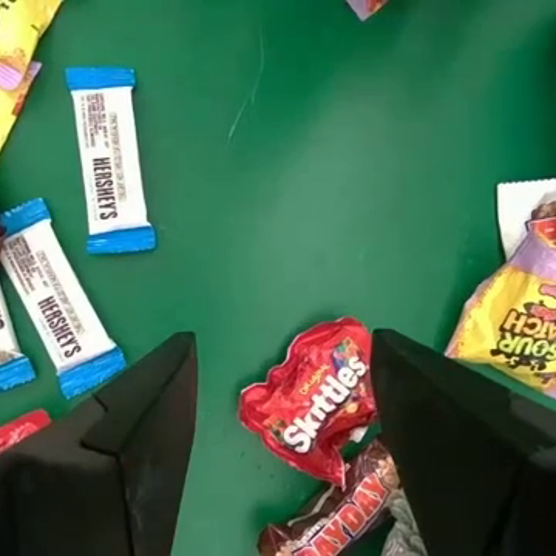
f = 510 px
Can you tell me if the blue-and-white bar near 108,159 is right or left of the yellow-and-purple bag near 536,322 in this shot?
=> left
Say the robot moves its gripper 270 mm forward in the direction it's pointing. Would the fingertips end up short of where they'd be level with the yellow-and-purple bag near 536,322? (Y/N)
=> N
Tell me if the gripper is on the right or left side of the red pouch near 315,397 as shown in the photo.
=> left
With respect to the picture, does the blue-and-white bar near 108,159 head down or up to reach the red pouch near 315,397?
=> down
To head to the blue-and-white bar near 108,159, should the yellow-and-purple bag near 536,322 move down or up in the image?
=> up
